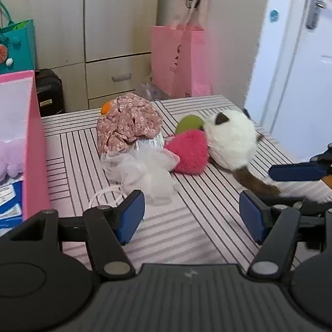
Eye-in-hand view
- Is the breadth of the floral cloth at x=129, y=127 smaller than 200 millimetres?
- Yes
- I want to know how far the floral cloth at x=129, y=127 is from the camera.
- 33.4 centimetres
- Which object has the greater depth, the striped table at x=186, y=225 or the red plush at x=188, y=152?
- The red plush
